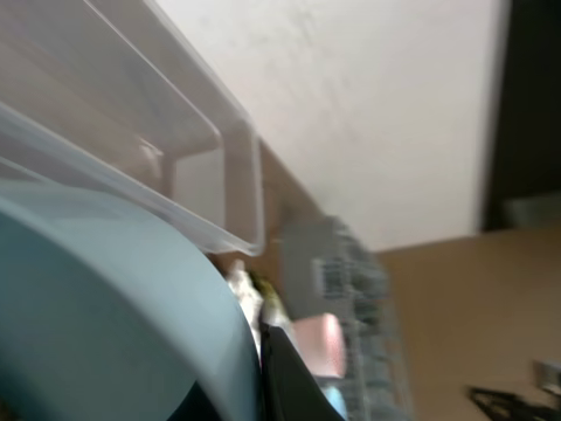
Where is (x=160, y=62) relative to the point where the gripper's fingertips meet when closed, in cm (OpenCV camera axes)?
(-8.0, -14.2, 17.6)

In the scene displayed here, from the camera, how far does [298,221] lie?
0.763 metres

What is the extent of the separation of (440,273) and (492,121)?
65.8cm

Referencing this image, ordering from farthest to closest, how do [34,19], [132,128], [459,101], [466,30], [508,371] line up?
[508,371]
[459,101]
[466,30]
[132,128]
[34,19]

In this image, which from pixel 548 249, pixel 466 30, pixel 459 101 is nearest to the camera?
pixel 466 30

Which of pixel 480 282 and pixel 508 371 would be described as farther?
pixel 480 282

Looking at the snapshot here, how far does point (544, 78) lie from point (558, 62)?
0.108 feet

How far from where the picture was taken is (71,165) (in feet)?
0.526

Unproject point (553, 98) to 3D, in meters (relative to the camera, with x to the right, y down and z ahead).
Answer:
(0.444, -0.183, 0.647)

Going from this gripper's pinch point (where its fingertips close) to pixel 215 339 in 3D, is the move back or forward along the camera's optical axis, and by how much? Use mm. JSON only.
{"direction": "back", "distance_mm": 20}

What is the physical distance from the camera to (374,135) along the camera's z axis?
2.239ft

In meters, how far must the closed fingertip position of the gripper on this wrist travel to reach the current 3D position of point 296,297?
0.497

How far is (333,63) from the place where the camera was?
520mm

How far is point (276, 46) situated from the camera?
1.583 feet

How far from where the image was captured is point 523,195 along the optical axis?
1000mm

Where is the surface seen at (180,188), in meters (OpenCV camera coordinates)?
(-0.095, -0.020, 0.353)

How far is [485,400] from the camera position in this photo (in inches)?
23.97

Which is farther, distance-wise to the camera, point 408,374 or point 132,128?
point 408,374

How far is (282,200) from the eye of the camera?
698 millimetres

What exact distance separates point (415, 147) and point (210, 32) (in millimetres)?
453

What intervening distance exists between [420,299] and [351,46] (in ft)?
3.063

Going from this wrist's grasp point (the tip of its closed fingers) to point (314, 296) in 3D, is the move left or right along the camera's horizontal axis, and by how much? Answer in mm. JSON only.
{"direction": "right", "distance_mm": 58}

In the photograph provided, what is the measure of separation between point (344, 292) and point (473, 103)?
14.64 inches

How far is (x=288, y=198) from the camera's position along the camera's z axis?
2.403 feet

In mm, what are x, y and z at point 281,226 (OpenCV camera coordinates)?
(0, 26, 643)

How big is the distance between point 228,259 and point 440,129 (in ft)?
1.517

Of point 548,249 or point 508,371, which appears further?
point 548,249
